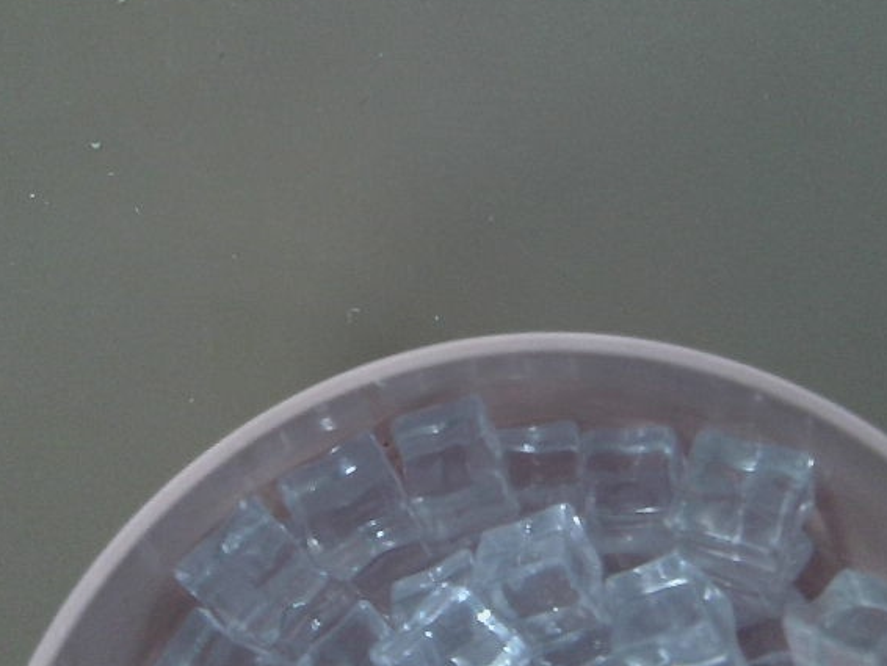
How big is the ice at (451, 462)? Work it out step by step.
Real size ≈ 3.0 cm
Edge pixels: (435, 407), (472, 534)
Apparent size = √((472 − 435)² + (534 − 407)²) = 132 px
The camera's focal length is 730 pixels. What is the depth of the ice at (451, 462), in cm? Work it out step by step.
Depth = focal length × real size ÷ apparent size = 730 × 3.0 ÷ 132 = 16.6 cm
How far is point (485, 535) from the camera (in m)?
0.16
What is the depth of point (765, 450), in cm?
14.6
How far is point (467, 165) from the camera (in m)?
0.23
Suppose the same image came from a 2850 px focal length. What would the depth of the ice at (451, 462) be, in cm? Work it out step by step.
Depth = focal length × real size ÷ apparent size = 2850 × 3.0 ÷ 132 = 64.8 cm
